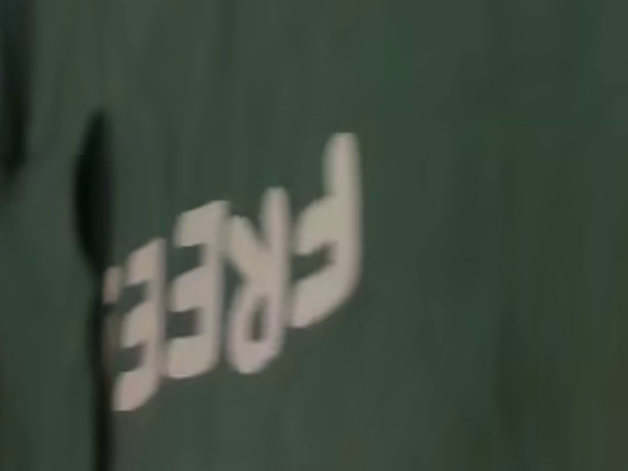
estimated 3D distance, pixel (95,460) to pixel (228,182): 0.118 meters
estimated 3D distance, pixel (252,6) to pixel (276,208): 0.074 meters
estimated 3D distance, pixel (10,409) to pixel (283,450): 0.227 meters
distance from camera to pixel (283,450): 0.386 meters
